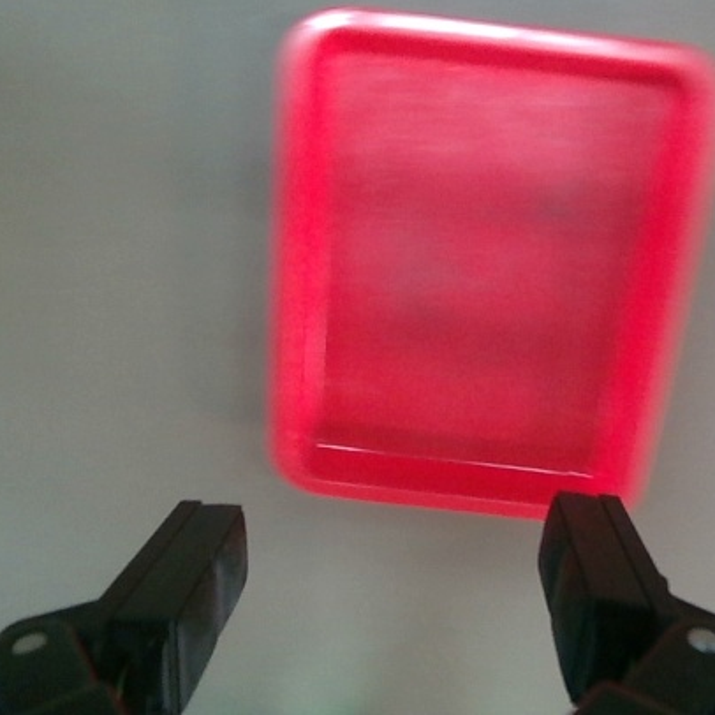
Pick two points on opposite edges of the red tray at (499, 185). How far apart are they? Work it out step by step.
Real span ≈ 33.1 cm
Edges: (456, 507), (509, 26)
Apparent span = √((509 − 456)² + (507 − 26)²) = 484 px
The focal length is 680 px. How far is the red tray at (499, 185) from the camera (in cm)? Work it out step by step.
Distance = focal length × real span ÷ apparent span = 680 × 33.1 ÷ 484 = 46.5 cm
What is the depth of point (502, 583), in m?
0.55
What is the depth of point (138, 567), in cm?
15.9
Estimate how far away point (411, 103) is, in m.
0.44
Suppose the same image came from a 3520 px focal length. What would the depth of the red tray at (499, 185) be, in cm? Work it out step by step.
Distance = focal length × real span ÷ apparent span = 3520 × 33.1 ÷ 484 = 240.7 cm
